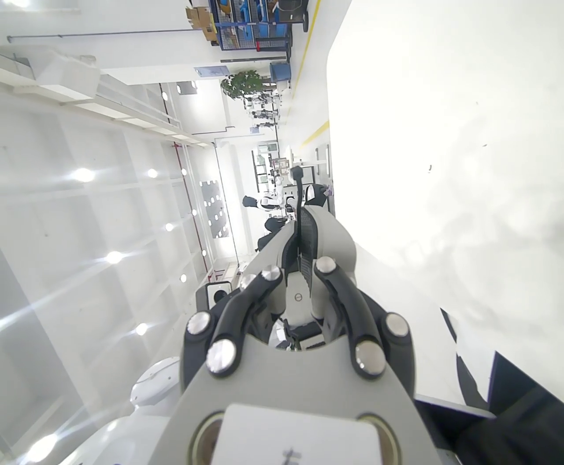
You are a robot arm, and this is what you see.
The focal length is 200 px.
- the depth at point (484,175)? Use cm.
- Point (484,175) sits about 21.4 cm away.
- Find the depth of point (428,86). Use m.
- Looks like 0.269 m.
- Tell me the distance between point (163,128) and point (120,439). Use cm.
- Estimated: 679.3 cm.
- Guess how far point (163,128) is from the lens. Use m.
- Approximately 5.439 m.
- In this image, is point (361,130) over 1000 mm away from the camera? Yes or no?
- no
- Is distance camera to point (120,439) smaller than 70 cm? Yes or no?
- yes
